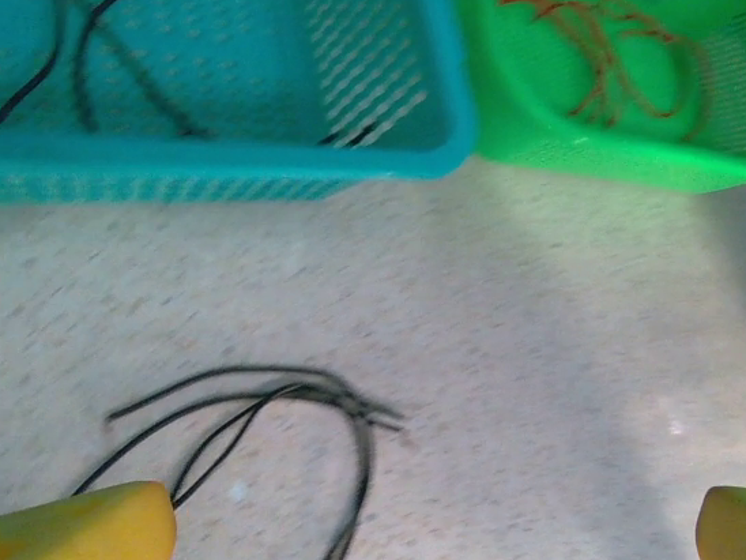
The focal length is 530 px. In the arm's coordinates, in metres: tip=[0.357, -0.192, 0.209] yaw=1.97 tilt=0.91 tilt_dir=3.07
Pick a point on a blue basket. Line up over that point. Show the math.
Blue basket: pixel (222, 96)
Where the gripper would land: (230, 493)
Error right in the picture ≈ -0.031 m
Error up in the picture ≈ 0.217 m
Picture right, in the arm's axes = (cos(yaw), sin(yaw)) = (cos(1.97), sin(1.97)) = (-0.389, 0.921)
Picture up, in the arm's axes = (-sin(yaw), cos(yaw)) = (-0.921, -0.389)
Move = error right · picture right + error up · picture up = -0.031 · (-0.389, 0.921) + 0.217 · (-0.921, -0.389) = (-0.188, -0.113) m
Goal = tip + move = (0.357, -0.192) + (-0.188, -0.113) = (0.169, -0.305) m
Distance to move = √((-0.188)² + (-0.113)²) = 0.219 m
Lined up before moving (within 0.02 m)? 0.219 ≥ 0.02, so no
